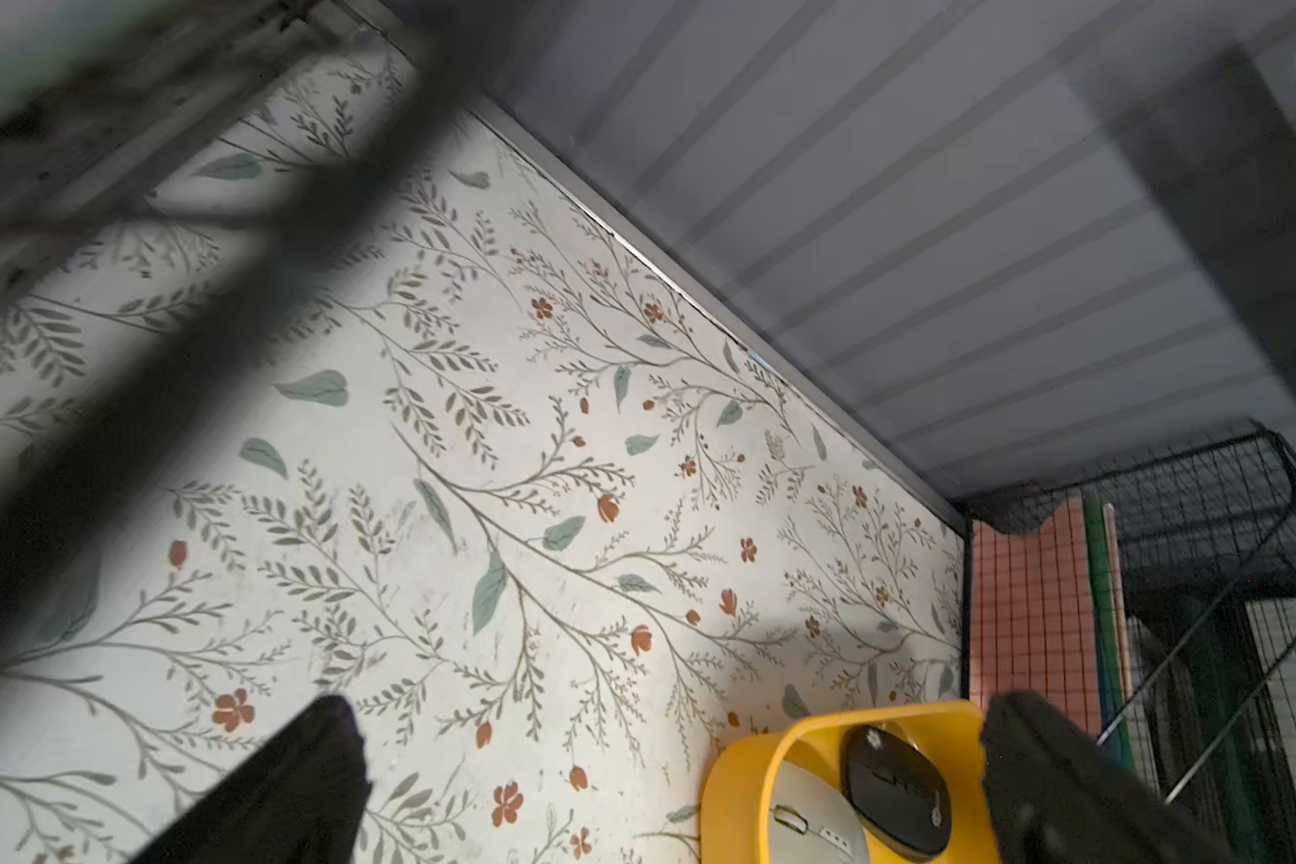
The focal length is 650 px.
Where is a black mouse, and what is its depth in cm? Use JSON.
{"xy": [896, 788], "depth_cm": 42.4}
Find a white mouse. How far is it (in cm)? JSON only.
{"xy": [819, 841], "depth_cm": 35.6}
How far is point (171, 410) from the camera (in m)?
0.285
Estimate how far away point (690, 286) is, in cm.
52.0
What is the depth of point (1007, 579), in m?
0.576
